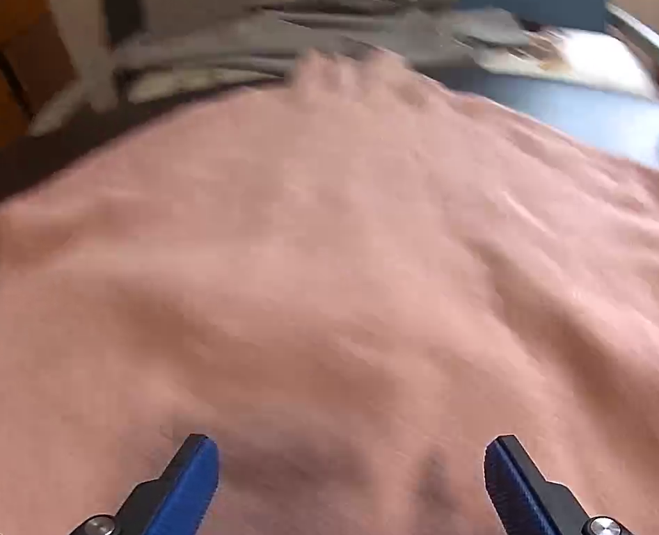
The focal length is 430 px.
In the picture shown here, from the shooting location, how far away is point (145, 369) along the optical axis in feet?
0.729

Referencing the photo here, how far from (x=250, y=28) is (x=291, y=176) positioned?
666 mm

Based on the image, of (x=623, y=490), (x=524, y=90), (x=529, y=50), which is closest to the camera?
(x=623, y=490)

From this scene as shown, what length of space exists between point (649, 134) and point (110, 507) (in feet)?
1.831

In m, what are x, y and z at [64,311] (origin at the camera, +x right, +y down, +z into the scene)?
(-0.192, 0.026, 0.268)

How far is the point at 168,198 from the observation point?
0.325 meters

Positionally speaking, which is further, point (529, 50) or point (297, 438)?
point (529, 50)

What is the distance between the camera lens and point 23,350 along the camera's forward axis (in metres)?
0.254

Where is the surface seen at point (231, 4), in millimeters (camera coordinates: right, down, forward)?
(-244, -655, 900)

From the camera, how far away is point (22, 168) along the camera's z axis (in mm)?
523

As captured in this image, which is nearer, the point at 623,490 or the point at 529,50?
the point at 623,490

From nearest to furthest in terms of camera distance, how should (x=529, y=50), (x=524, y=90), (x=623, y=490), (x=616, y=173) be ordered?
1. (x=623, y=490)
2. (x=616, y=173)
3. (x=524, y=90)
4. (x=529, y=50)

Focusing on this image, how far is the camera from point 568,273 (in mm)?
221

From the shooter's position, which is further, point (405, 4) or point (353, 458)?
point (405, 4)

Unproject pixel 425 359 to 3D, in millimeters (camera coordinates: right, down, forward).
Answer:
(46, 44, 201)

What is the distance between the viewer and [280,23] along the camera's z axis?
790mm

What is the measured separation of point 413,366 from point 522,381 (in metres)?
0.055

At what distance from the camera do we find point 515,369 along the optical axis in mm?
191

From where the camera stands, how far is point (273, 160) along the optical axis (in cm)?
33.8

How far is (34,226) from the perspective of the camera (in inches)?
13.35

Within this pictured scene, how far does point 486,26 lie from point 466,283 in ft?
2.366

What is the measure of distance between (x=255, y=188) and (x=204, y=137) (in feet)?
0.397

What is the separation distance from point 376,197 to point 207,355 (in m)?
0.149
